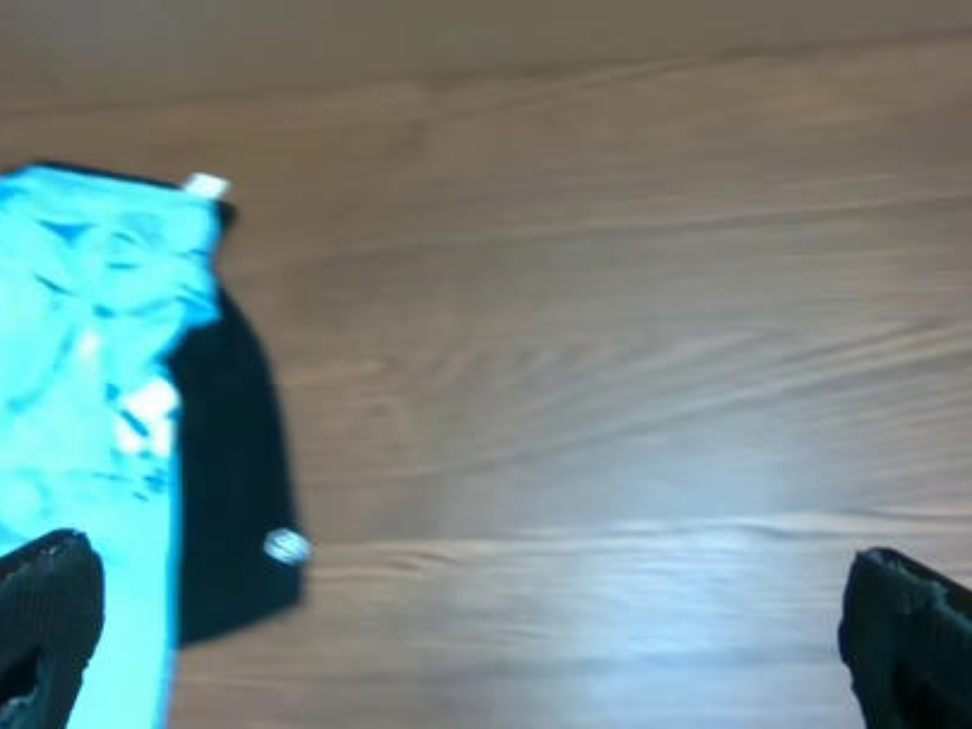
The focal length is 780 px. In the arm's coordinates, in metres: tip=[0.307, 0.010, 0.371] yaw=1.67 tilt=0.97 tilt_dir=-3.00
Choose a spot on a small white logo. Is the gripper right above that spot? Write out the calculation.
Small white logo: pixel (286, 545)
Going straight down, the gripper lands at: (509, 698)
Gap right in the picture: about -0.132 m
Gap up in the picture: about 0.080 m
Picture right, in the arm's axes = (cos(yaw), sin(yaw)) = (cos(1.67), sin(1.67)) = (-0.099, 0.995)
Picture up, in the arm's axes = (-sin(yaw), cos(yaw)) = (-0.995, -0.099)
Move = gap right * picture right + gap up * picture up = -0.132 * (-0.099, 0.995) + 0.080 * (-0.995, -0.099) = (-0.067, -0.139) m
Target = tip + move = (0.307, 0.010) + (-0.067, -0.139) = (0.240, -0.129) m
Length of the move = sqrt((-0.067)^2 + (-0.139)^2) = 0.154 m
Lined up (within 0.02 m)? 0.154 >= 0.02, so no
